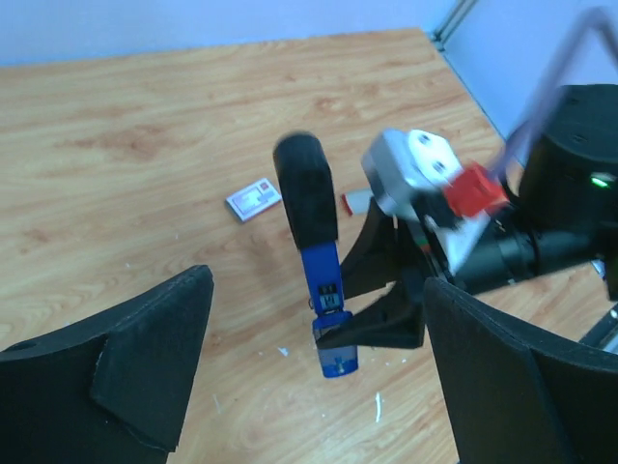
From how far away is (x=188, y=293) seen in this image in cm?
12.6

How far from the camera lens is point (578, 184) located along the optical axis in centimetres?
19.1

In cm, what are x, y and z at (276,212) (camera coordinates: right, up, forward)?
(-5.4, 3.2, 52.9)

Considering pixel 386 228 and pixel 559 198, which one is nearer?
pixel 559 198

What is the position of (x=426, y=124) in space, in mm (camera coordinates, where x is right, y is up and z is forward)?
(214, 213, 722)

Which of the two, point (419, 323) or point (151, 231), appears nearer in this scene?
point (419, 323)

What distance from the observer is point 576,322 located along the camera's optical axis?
648mm

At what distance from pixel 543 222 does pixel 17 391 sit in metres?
0.250

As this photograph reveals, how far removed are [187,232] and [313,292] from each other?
0.267 meters

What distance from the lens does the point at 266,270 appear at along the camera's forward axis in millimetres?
489

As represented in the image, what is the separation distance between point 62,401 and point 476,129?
0.837 meters

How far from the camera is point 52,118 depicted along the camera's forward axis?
47.0 centimetres

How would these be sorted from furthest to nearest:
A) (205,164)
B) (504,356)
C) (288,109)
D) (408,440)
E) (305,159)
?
(288,109)
(205,164)
(408,440)
(305,159)
(504,356)

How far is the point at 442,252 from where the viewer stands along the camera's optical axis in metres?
0.216

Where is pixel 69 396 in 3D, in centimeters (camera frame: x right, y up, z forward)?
(-4.8, -3.1, 7.2)

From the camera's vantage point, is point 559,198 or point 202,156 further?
point 202,156

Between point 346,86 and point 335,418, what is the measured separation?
1.789 feet

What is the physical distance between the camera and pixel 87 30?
1.609ft

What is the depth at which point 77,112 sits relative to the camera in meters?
0.485

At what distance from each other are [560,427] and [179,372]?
0.338ft

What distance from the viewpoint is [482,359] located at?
0.100m

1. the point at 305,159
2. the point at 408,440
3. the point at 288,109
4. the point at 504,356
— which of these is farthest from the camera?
the point at 288,109

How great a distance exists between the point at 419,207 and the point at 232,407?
0.337 m
